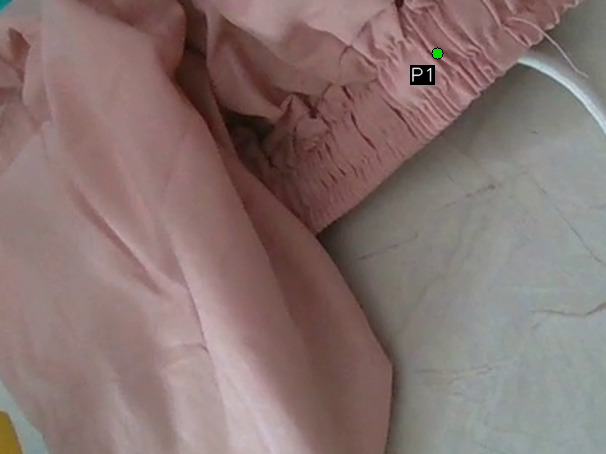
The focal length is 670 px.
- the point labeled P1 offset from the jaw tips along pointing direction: 0.125 m.
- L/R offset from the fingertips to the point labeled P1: Right by 0.025 m.
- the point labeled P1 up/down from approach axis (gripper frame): Up by 0.022 m.
